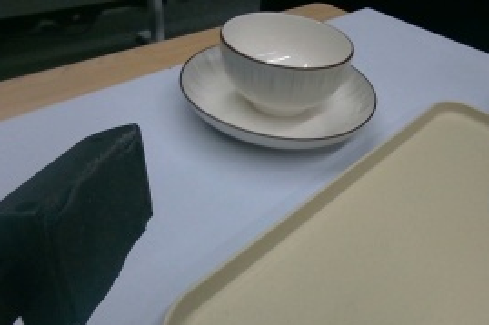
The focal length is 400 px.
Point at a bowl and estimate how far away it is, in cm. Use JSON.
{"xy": [286, 53], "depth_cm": 38.7}
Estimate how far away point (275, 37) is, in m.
0.384
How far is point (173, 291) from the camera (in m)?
0.222
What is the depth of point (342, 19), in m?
0.616
